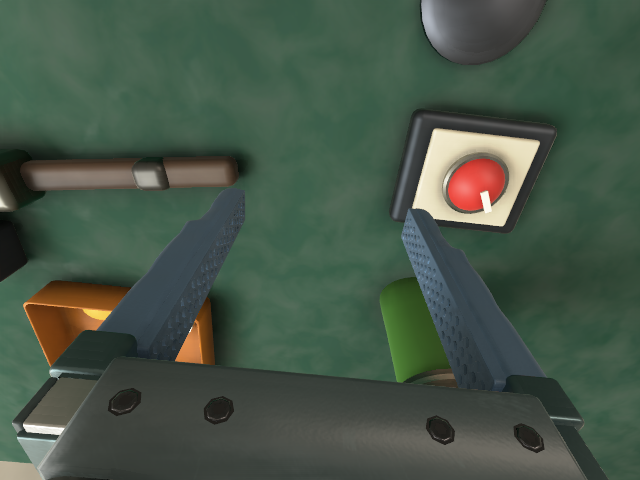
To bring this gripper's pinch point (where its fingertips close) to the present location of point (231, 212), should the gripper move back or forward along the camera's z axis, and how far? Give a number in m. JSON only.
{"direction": "back", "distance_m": 0.028}

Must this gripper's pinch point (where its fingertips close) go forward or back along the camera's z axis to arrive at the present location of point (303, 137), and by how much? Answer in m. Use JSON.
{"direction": "forward", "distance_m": 0.149}

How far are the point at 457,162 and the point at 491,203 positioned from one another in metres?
0.05

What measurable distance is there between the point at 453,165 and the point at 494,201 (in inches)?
2.13

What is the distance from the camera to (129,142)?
324 mm

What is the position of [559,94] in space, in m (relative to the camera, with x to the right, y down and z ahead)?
(0.212, -0.129, 0.292)

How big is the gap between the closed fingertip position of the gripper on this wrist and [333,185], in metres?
0.18

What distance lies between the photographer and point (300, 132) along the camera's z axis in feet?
1.03

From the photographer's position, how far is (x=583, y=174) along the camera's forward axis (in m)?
0.33

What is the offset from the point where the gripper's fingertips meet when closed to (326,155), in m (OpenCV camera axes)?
(0.004, -0.070, 0.157)

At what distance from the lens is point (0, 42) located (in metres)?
0.28

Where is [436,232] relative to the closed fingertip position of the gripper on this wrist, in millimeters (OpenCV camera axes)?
(48, 10, -24)

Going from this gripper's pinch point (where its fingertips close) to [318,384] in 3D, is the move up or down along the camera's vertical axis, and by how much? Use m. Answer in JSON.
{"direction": "down", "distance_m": 0.040}

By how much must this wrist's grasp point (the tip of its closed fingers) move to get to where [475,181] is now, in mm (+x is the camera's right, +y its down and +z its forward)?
(130, -37, 114)

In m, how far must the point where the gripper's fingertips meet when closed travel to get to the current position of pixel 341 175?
0.18

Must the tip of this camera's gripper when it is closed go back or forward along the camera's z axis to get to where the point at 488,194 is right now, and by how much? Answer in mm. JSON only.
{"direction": "forward", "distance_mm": 113}

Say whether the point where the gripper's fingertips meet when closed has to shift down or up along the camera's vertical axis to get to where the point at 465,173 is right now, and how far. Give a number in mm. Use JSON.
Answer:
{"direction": "up", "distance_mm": 44}

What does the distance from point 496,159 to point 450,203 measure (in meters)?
0.05

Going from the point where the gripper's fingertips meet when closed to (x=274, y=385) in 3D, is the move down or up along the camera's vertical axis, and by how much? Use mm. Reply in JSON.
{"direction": "down", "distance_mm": 39}

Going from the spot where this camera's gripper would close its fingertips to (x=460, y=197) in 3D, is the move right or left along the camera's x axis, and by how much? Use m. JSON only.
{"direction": "right", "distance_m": 0.122}
